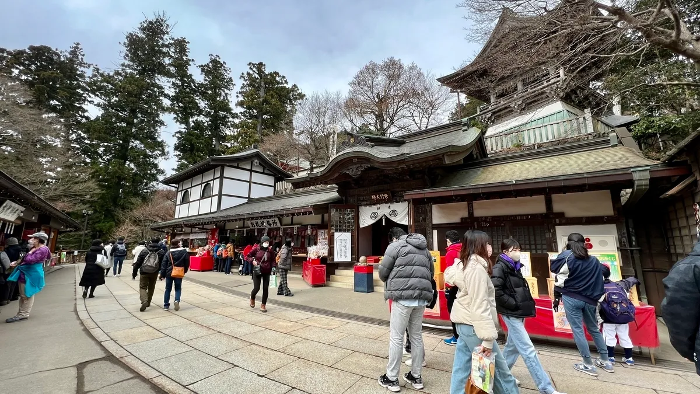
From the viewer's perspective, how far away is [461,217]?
26.0ft

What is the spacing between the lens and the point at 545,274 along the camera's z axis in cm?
683

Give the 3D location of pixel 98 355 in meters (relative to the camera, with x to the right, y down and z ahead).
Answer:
(-3.75, 2.37, 4.09)

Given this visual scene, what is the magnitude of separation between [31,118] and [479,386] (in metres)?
23.4

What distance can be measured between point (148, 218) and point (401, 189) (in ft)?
92.8

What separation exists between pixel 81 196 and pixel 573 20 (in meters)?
29.3

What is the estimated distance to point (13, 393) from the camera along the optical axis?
305 centimetres

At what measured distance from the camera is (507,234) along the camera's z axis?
726cm

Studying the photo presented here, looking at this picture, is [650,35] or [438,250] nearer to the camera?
[650,35]

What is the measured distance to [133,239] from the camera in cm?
2697

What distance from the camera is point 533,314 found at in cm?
284

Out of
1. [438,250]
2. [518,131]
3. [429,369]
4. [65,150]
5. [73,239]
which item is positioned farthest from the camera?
[73,239]

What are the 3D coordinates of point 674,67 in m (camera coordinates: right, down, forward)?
(10.79, -4.31, 9.13)

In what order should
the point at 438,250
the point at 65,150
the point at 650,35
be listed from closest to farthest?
the point at 650,35, the point at 438,250, the point at 65,150

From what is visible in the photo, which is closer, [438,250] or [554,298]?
[554,298]

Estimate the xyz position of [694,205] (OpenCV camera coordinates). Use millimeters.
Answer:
(5927, 151, 4719)

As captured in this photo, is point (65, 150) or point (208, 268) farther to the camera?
point (65, 150)

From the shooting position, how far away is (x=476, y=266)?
8.38ft

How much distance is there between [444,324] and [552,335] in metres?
1.67

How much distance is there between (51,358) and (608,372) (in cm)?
767

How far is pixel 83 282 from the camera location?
7.74 metres

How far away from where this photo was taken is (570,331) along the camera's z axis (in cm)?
424

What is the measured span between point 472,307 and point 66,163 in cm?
2499
